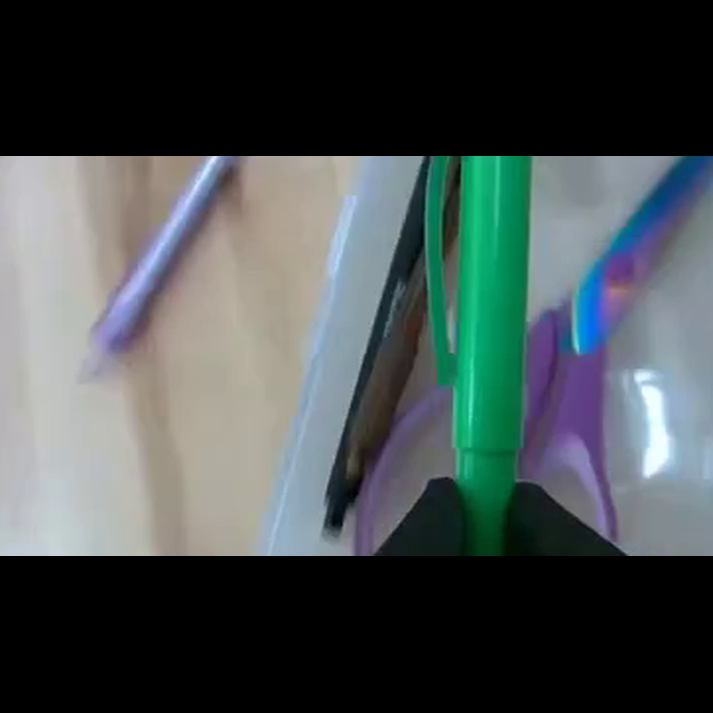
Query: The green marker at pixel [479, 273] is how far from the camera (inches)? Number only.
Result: 3.7
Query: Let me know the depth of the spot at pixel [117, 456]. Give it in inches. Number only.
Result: 9.3
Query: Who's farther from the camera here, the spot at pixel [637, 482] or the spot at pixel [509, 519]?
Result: spot at pixel [637, 482]
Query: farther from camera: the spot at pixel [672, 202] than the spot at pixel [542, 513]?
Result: yes
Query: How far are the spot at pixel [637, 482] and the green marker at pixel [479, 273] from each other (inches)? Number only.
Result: 4.9
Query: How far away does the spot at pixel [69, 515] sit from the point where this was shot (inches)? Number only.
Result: 9.4
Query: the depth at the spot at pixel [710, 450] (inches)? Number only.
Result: 7.1
